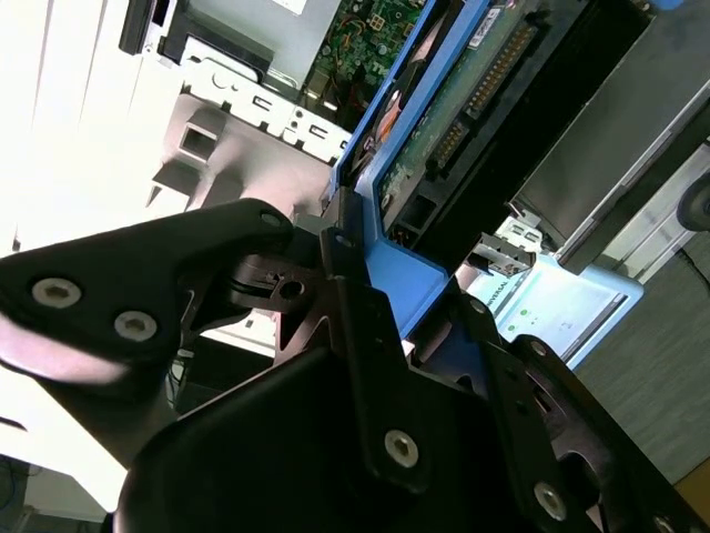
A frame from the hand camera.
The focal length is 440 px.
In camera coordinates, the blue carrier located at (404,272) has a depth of 13 cm.
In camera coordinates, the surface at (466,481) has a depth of 7 cm.
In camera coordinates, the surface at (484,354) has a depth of 10 cm.
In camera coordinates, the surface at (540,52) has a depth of 11 cm.
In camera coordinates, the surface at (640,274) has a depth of 58 cm.
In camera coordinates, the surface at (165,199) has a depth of 46 cm.
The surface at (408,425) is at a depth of 7 cm.
